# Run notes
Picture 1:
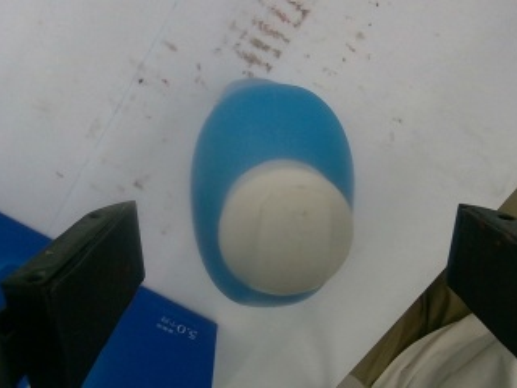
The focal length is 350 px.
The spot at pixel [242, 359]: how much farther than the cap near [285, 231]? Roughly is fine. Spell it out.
Twenty-five centimetres.
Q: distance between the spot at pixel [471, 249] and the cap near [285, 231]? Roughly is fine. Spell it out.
Five centimetres.
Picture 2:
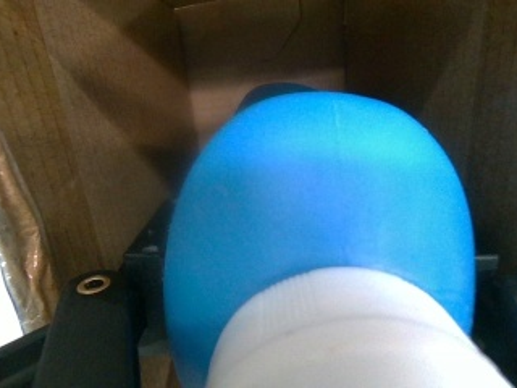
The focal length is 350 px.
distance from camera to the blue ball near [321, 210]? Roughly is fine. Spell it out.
Seven centimetres.
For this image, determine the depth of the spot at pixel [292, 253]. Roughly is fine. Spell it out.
Seven centimetres.
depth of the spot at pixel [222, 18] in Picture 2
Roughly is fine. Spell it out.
Twenty centimetres.
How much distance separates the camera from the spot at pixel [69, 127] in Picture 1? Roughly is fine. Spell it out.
Twenty-five centimetres.
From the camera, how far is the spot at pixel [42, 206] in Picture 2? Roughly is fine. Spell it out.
Six centimetres.
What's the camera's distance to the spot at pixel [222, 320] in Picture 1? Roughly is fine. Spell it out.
Thirty-one centimetres.
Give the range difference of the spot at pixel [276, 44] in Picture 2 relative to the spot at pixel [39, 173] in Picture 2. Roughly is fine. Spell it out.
Thirteen centimetres.
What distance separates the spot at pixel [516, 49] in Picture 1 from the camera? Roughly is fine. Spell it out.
Twenty-six centimetres.
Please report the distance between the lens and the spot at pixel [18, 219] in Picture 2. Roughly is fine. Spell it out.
Six centimetres.
